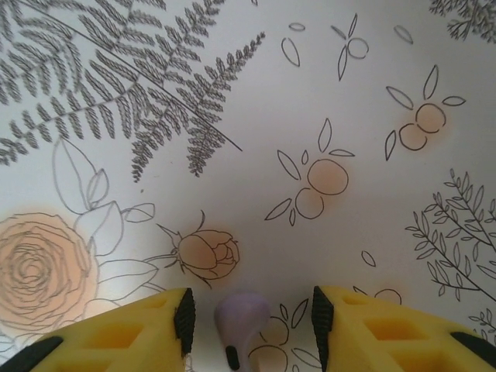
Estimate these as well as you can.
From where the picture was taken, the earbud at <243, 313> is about 4 in away.
